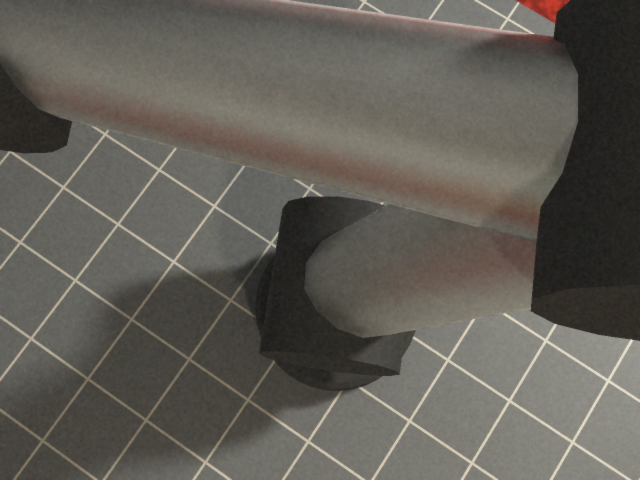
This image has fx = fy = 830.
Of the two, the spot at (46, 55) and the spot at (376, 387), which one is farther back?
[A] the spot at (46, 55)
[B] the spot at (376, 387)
[B]
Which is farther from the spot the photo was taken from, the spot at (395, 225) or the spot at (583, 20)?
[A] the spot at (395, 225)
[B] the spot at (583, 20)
[A]
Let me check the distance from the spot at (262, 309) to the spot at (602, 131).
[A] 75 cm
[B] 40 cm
[B]
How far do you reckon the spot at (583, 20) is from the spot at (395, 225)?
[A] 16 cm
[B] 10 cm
[A]
